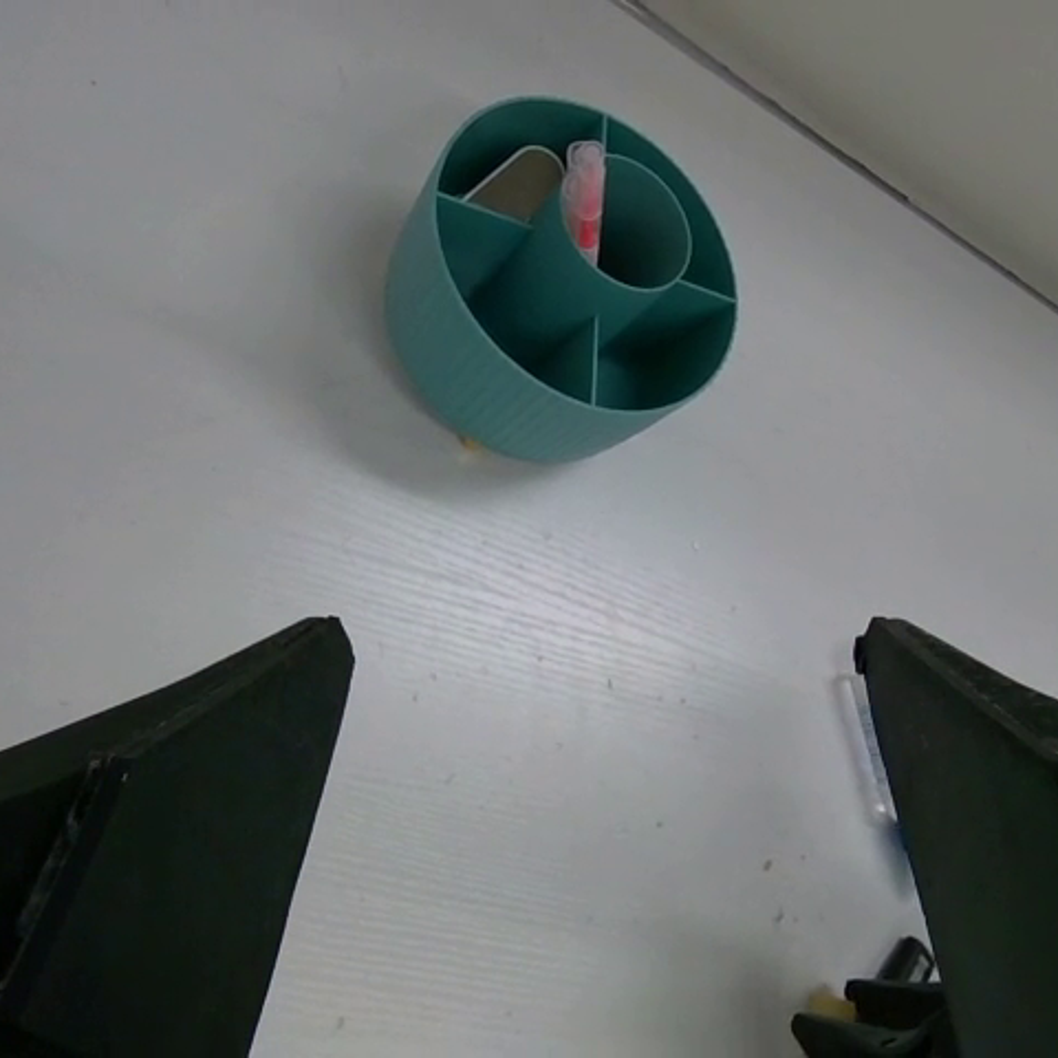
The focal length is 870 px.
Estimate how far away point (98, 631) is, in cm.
32.3
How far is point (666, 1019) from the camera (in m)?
0.404
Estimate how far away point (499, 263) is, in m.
0.374
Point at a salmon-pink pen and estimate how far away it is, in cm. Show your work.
Position in the image: (580, 192)
Edges: (579, 247), (586, 141)
Span in the image = √((586 − 579)² + (247 − 141)²) = 106 px
Real span ≈ 3.8 cm
Depth = focal length × real span / span in the image = 870 × 3.8 / 106 = 31.2 cm
